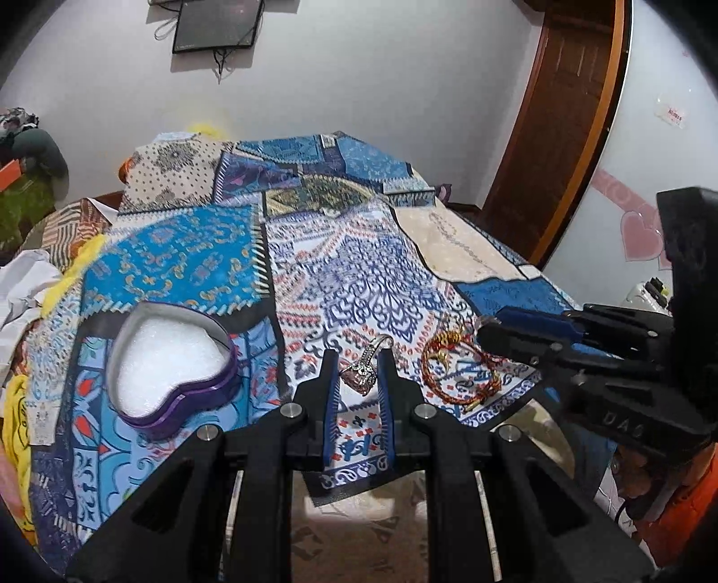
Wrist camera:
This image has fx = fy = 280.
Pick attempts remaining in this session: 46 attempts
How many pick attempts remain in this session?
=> 46 attempts
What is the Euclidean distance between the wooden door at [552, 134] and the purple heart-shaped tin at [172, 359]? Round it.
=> 216 cm
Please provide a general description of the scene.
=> The photograph shows a room with pale walls, in which a surface is covered by a colourful patchwork cloth. An open heart-shaped container and some jewellery rest on the cloth, with black gripper jaws in the foreground. A dark screen is mounted on the far wall, and a brown door stands to the right.
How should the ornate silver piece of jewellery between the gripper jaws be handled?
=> Grasp it gently, without crushing it.
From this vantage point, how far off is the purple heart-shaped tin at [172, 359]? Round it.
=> 15 cm
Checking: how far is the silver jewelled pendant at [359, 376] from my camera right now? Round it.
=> 13 cm
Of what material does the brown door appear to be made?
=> It appears to be wood.
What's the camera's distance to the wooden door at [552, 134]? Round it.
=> 132 cm
